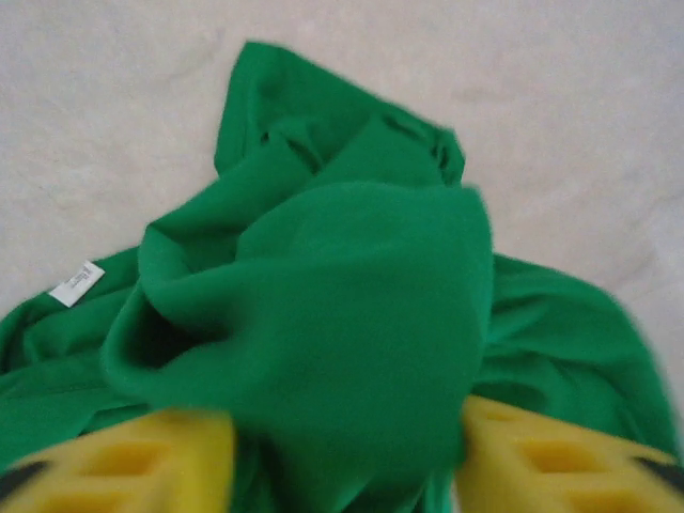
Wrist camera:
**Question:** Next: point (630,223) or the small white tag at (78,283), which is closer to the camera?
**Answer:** small white tag at (78,283)

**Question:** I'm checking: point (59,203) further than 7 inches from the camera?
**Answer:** Yes

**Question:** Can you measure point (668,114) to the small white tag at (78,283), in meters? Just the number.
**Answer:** 0.394

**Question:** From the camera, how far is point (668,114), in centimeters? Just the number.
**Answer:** 28.6

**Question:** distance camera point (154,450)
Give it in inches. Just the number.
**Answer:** 2.7

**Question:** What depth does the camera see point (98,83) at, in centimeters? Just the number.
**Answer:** 25.4

